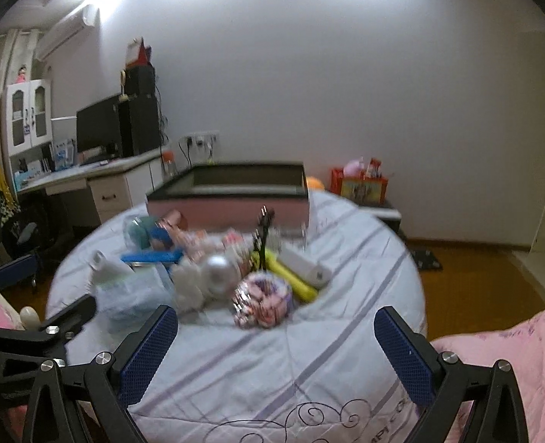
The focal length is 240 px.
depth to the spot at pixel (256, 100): 52 inches
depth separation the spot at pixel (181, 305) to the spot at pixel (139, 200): 38 inches
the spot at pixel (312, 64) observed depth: 47 inches
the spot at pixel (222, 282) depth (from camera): 9 inches
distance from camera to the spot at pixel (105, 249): 12 inches
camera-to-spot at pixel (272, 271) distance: 10 inches
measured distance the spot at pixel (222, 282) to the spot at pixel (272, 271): 2 inches
